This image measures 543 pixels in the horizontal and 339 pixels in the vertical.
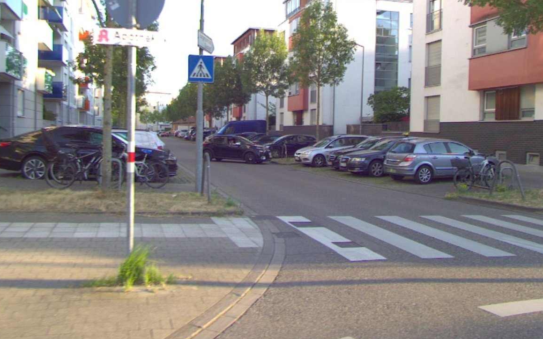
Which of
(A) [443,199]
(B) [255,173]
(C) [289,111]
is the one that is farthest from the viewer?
(C) [289,111]

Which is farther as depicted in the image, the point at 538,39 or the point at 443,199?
the point at 538,39

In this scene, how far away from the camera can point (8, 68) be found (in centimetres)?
1935

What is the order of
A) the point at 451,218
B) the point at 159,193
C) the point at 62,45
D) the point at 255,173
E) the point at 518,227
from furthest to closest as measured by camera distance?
1. the point at 62,45
2. the point at 255,173
3. the point at 159,193
4. the point at 451,218
5. the point at 518,227

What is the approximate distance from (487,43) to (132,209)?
18117 millimetres

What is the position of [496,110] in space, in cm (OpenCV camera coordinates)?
(995, -253, 2100)

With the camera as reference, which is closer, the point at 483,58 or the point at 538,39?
the point at 538,39

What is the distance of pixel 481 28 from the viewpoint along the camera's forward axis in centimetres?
2089

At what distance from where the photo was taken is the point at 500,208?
11074 mm

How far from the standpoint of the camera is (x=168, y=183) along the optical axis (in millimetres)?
12348

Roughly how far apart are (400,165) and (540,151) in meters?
6.86

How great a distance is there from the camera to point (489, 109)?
21.3 m

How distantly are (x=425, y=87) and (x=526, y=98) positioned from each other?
649cm

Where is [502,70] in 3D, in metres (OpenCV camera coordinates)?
(9.52, -3.97, 19.52)

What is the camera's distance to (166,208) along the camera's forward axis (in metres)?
8.18

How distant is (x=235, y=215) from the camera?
833 centimetres

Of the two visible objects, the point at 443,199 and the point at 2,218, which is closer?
the point at 2,218

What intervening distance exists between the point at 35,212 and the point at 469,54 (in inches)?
811

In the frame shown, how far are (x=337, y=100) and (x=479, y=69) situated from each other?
1833cm

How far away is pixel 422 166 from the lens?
15565mm

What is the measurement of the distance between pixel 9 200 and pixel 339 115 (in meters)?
32.8

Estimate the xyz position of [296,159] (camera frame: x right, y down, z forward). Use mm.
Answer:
(1269, -502, 23682)

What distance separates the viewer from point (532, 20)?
12827 millimetres
